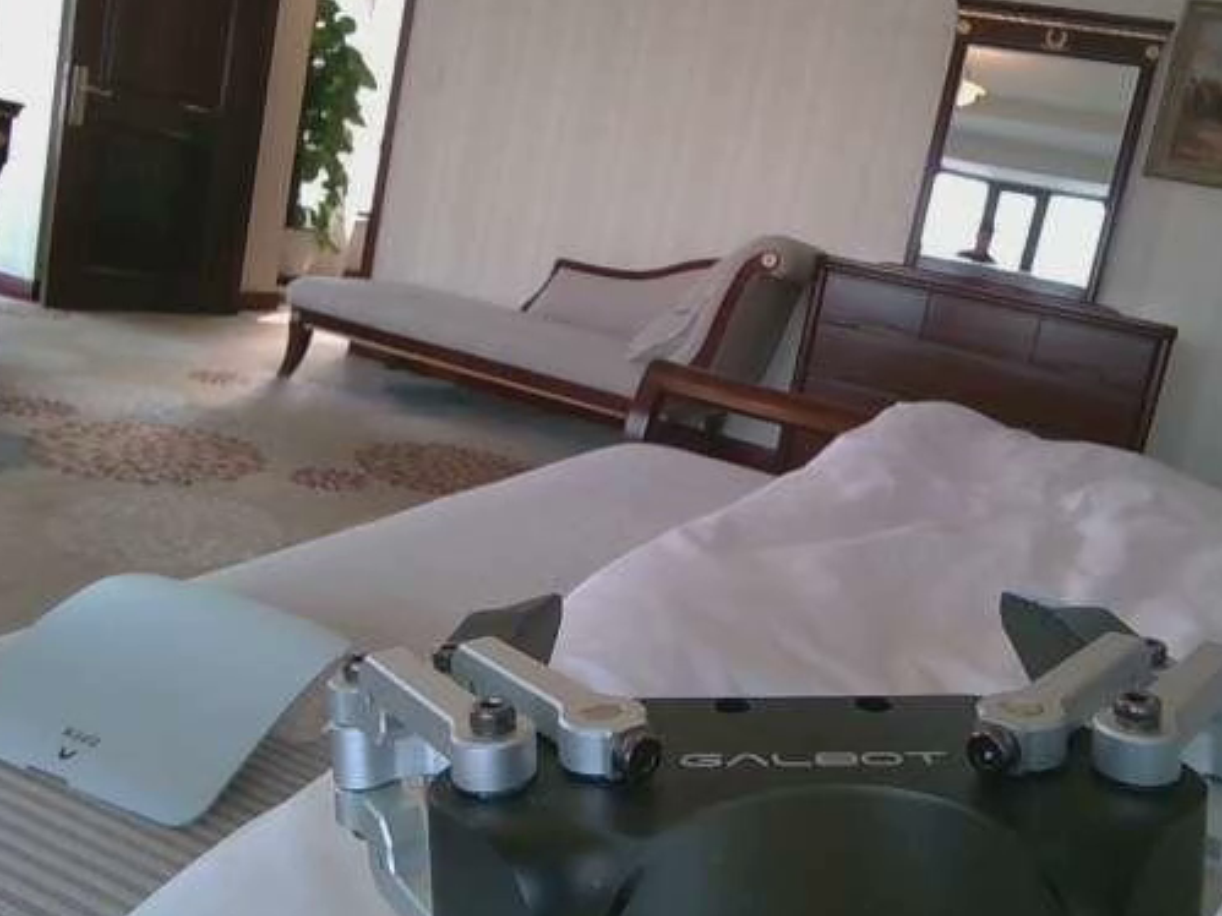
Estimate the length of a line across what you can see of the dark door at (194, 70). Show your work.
Actual size ≈ 77.9 cm
Opposite edges: (73, 55), (265, 79)
Size in pixels = √((265 - 73)² + (79 - 55)²) = 193 px
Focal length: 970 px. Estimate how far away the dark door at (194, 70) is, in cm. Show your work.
Distance from the camera = focal length × actual size / size in pixels = 970 × 77.9 / 193 = 391.5 cm
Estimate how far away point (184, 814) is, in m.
0.517
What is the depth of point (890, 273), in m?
3.160
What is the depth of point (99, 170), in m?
3.824
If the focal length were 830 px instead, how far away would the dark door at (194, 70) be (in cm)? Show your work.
Distance from the camera = focal length × actual size / size in pixels = 830 × 77.9 / 193 = 335.0 cm
